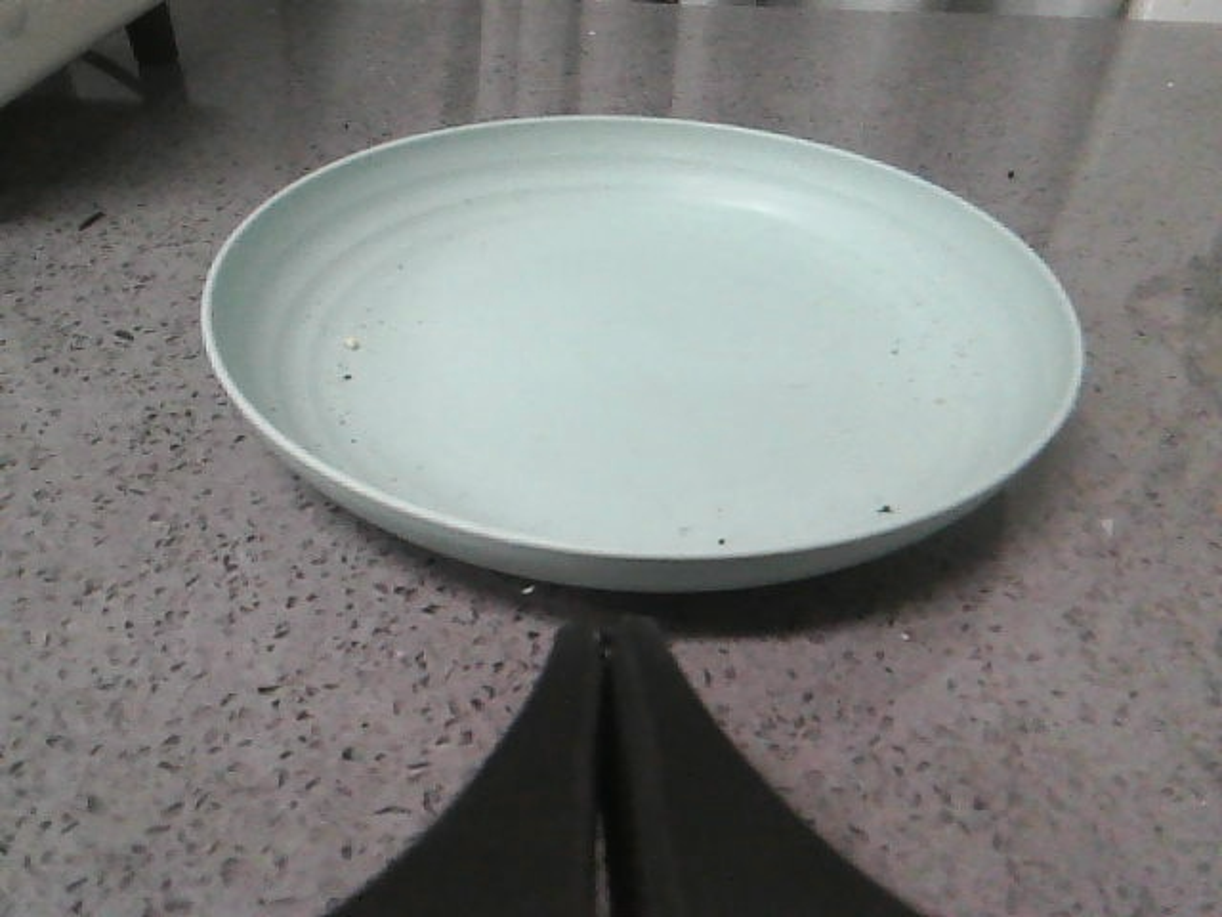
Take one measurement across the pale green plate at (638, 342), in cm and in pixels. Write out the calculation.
Physical span ≈ 18.0 cm
Edges: (207, 354), (1083, 354)
Apparent span = 1083 − 207 = 876 px
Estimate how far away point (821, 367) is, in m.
0.236
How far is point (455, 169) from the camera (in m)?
0.287
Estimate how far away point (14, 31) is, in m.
0.282
